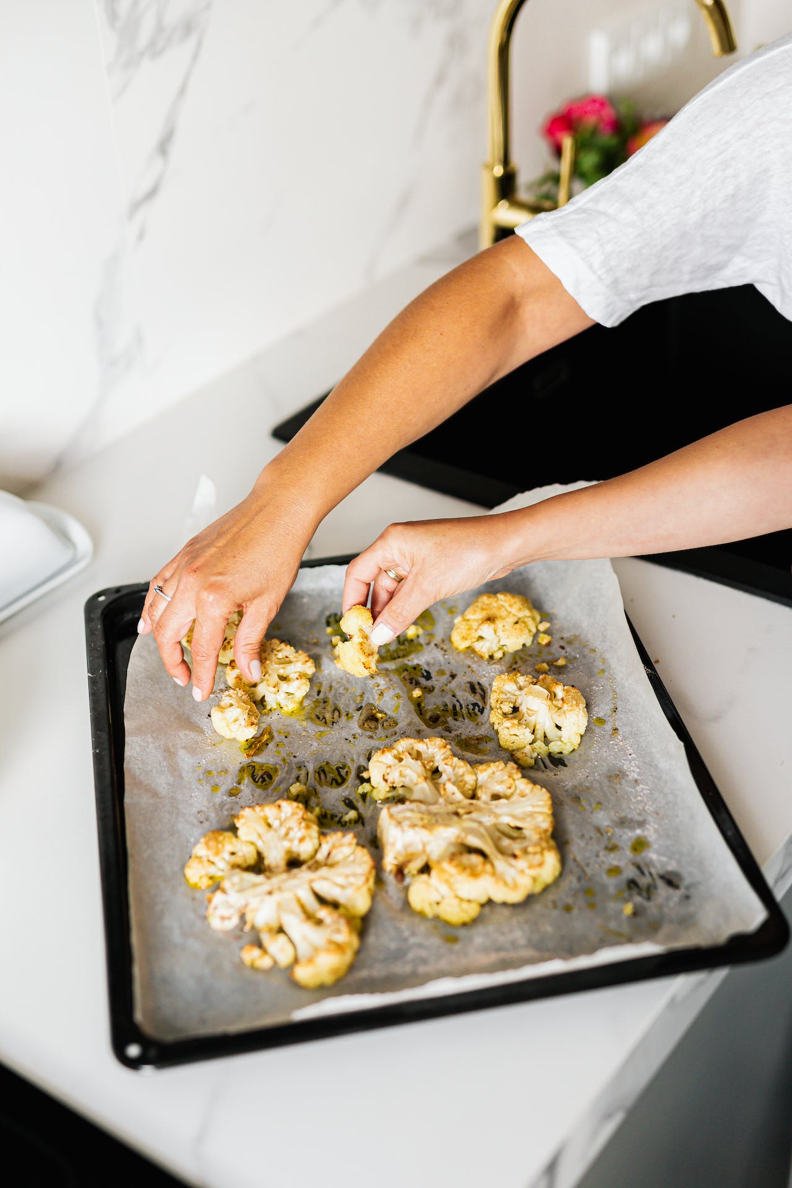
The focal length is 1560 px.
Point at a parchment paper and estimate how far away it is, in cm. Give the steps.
Pixel: (405, 950)
Edge pixels: (130, 851), (695, 789)
Apparent size = √((695 − 130)² + (851 − 789)²) = 568 px
True size ≈ 36.0 cm
Depth = focal length × true size ÷ apparent size = 1560 × 36.0 ÷ 568 = 98.9 cm
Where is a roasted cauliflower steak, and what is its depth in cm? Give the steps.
Pixel: (294, 893)
Edge pixels: (262, 805), (330, 984)
Apparent size = √((330 − 262)² + (984 − 805)²) = 191 px
True size ≈ 11.5 cm
Depth = focal length × true size ÷ apparent size = 1560 × 11.5 ÷ 191 = 93.9 cm
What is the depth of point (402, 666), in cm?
113.1
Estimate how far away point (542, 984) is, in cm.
89.0
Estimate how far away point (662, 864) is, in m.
0.955
